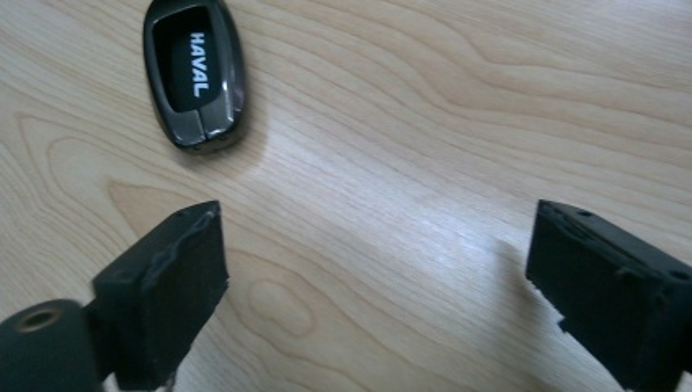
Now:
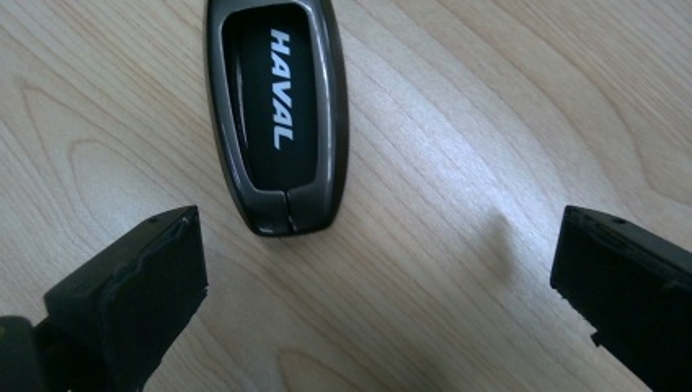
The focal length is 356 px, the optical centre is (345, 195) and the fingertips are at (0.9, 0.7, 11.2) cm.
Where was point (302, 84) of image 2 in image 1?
[212, 56]
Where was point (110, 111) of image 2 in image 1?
[80, 116]
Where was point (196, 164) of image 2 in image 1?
[143, 133]
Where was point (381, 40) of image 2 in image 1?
[272, 29]
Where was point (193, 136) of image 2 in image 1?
[141, 116]
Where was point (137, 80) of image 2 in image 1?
[102, 93]
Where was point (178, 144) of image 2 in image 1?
[130, 124]
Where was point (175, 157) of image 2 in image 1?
[127, 133]
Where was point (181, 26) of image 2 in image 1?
[133, 55]
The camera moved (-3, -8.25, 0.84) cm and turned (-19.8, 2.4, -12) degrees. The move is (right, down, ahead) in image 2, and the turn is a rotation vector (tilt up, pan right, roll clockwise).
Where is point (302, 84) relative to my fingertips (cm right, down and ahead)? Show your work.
Match in image 1: (212, 56)
Lens distortion: small
Without the rotation = (212, 56) rotated by (19.8, -2.4, 12) degrees = (214, -157)
Shift in y = -157 - 84 = -241 px
Pixels from centre = -157 - 195 = -352 px
Depth = (focal length * move down - pixels from centre * move ahead) / shift = (356 * (-8.25) - (-352) * 0.84) / (-241) = (-2937 - (-295.68)) / (-241) = -2641.32 / (-241) = 11.0 cm
Right of the camera = (x - centre x) * depth / focal length = (302 - 345) * 11.0 / 356 = -1.3 cm
Down from the camera = (y - centre y) * depth / focal length = (84 - 195) * 11.0 / 356 = -3.4 cm
Offset = (right, down, depth) - fingertips = (-1.3, -3.4, 11.0) - (0.9, 0.7, 11.2) = (-2.2, -4.1, -0.2) cm
Between the fingers? no
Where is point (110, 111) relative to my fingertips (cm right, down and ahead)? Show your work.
Match in image 1: (80, 116)
Lens distortion: small
Without the rotation = (80, 116) rotated by (19.8, -2.4, 12) degrees = (43, -109)
Shift in y = -109 - 111 = -220 px
Pixels from centre = -109 - 195 = -304 px
Depth = (focal length * move down - pixels from centre * move ahead) / shift = (356 * (-8.25) - (-304) * 0.84) / (-220) = (-2937 - (-255.36)) / (-220) = -2681.64 / (-220) = 12.2 cm
Right of the camera = (x - centre x) * depth / focal length = (110 - 345) * 12.2 / 356 = -8.1 cm
Down from the camera = (y - centre y) * depth / focal length = (111 - 195) * 12.2 / 356 = -2.9 cm
Offset = (right, down, depth) - fingertips = (-8.1, -2.9, 12.2) - (0.9, 0.7, 11.2) = (-9.0, -3.6, 1.0) cm
Between the fingers? no
